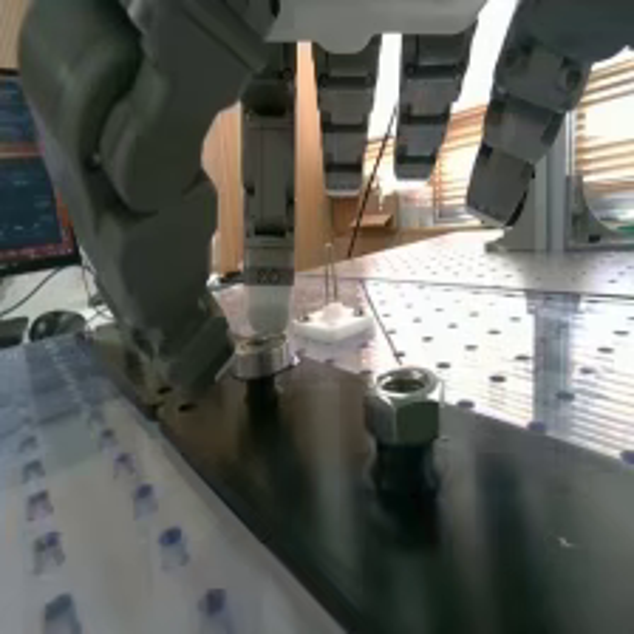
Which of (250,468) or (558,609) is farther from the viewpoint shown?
(250,468)

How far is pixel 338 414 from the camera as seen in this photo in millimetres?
132

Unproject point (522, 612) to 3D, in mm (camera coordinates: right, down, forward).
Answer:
(33, 36, 63)

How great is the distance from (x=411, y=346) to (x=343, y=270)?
0.288m

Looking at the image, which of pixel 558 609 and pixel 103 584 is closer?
pixel 558 609

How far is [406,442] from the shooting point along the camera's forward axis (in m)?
0.089

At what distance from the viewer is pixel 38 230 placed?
83.4 cm

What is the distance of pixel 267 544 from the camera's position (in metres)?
0.091

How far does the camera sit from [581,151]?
77.15 inches

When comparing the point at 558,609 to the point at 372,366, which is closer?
the point at 558,609

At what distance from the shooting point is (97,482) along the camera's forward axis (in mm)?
127

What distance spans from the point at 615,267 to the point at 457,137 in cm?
248.1

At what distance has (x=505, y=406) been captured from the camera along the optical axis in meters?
0.135

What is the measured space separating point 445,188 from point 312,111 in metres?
1.343

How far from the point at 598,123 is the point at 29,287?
2.390m

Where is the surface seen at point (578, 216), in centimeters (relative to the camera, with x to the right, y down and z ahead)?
(26.8, -7.8, 39.9)

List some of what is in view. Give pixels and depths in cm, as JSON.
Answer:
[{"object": "bearing", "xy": [261, 360], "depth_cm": 14.0}, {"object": "hex nut", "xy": [406, 406], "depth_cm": 8.8}]

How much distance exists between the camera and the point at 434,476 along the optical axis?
94 millimetres
